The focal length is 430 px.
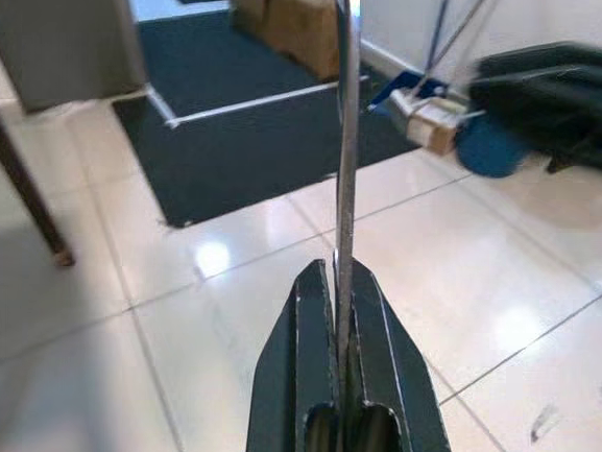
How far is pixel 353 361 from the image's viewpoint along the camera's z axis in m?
0.073

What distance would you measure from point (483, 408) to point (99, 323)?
86.3 cm

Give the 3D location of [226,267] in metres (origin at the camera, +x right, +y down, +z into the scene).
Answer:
(-0.195, 0.109, 1.110)

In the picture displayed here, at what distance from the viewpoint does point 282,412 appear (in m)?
0.066

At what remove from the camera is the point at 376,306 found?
8.3 centimetres

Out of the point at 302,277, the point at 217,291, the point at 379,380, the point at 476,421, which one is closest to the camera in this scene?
the point at 379,380

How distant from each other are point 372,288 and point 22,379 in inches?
40.99

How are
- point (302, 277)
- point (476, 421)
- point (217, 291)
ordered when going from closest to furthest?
point (302, 277), point (476, 421), point (217, 291)

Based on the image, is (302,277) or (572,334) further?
(572,334)

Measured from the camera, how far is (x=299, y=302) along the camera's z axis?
83 millimetres

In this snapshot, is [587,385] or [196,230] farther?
[196,230]

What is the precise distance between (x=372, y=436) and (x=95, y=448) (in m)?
0.924

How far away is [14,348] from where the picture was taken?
92.4 centimetres

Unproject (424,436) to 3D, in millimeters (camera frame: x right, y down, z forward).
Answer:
(19, 32, 65)

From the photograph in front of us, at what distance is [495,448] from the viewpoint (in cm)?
83.4

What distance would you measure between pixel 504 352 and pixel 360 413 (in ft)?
3.433

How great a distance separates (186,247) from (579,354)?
3.249ft

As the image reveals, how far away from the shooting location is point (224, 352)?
3.100 feet

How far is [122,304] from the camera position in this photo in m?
1.017

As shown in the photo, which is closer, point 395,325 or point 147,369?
point 395,325

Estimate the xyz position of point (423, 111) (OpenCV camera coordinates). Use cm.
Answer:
(43.8, -41.4, 151.8)

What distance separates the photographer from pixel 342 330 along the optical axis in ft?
0.252

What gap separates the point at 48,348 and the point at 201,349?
1.110 feet
